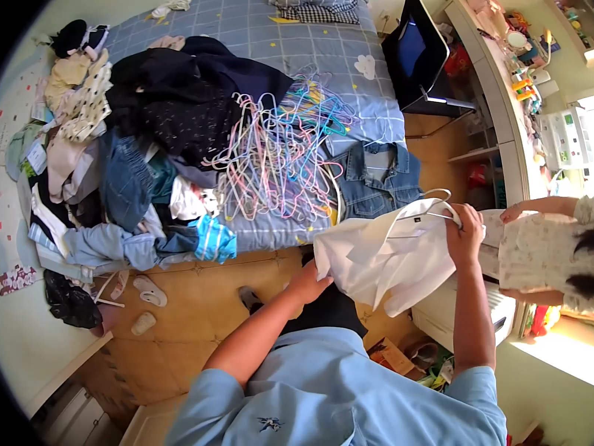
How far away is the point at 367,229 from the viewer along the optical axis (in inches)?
15.58

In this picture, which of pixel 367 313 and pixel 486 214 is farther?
pixel 367 313

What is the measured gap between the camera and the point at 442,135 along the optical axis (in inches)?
56.13

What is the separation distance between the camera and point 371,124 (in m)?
0.877

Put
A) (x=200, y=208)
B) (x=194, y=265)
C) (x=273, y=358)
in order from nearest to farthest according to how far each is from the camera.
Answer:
1. (x=273, y=358)
2. (x=200, y=208)
3. (x=194, y=265)

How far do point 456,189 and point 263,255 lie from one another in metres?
1.702

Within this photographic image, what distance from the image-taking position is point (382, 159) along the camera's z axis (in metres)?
0.884

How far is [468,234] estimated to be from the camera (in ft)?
1.114

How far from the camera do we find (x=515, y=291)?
0.674 metres

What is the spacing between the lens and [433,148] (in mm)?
1487

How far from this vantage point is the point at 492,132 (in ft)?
3.960

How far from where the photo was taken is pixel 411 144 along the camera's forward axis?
4.949 ft

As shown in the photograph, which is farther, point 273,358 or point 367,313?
point 367,313

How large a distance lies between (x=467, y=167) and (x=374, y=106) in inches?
47.18

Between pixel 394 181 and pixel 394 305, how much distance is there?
528 millimetres

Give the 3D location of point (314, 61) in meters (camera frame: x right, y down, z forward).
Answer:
(0.060, -0.728, 0.843)

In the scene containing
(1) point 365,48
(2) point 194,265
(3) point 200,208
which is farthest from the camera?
(2) point 194,265

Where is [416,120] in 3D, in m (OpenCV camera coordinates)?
(0.846, -0.754, 1.372)

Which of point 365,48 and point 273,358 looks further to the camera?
point 365,48

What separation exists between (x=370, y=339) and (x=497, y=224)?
3.853 feet

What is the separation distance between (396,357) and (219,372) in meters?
1.346

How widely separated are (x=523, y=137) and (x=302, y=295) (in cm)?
134.4

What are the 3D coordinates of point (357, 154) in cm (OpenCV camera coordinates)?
(23.4, -27.0, 84.7)
